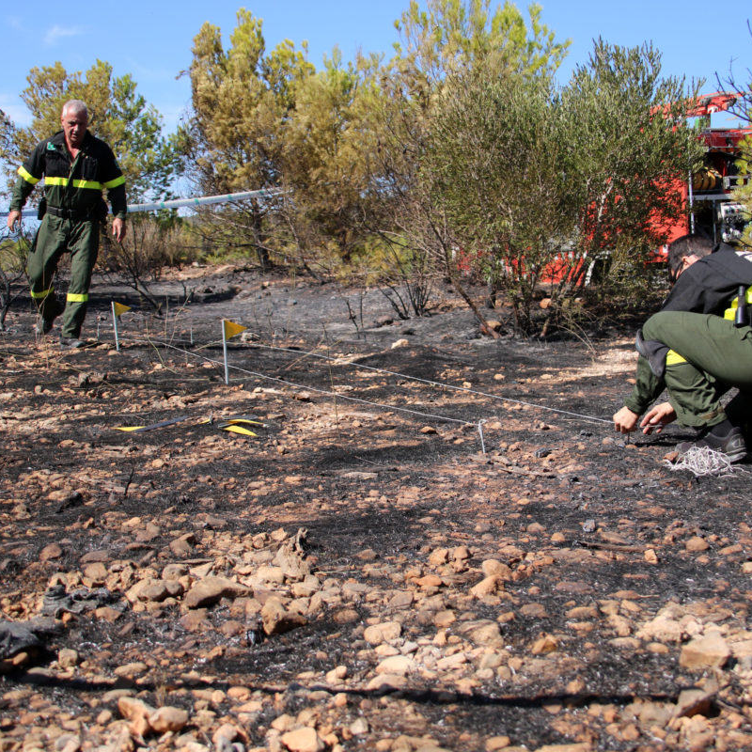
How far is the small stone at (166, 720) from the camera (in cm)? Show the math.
Endpoints: (147, 720), (189, 720)
Actual size ≈ 8.4 cm
Size in pixels = 189 - 147 = 42 px
Focal length ≈ 820 px
Depth = focal length × actual size / size in pixels = 820 × 8.4 / 42 = 164.0 cm
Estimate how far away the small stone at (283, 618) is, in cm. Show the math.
Endpoints: (261, 619), (306, 620)
Actual size ≈ 11.7 cm
Size in pixels = √((306 - 261)² + (620 - 619)²) = 45 px
Depth = focal length × actual size / size in pixels = 820 × 11.7 / 45 = 213.2 cm
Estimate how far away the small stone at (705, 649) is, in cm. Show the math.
Endpoints: (680, 653), (731, 653)
Actual size ≈ 11.5 cm
Size in pixels = 731 - 680 = 51 px
Depth = focal length × actual size / size in pixels = 820 × 11.5 / 51 = 184.9 cm
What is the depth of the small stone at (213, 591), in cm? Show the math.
Endpoints: (184, 604), (246, 587)
Actual size ≈ 18.1 cm
Size in pixels = √((246 - 184)² + (604 - 587)²) = 64 px
Depth = focal length × actual size / size in pixels = 820 × 18.1 / 64 = 231.9 cm
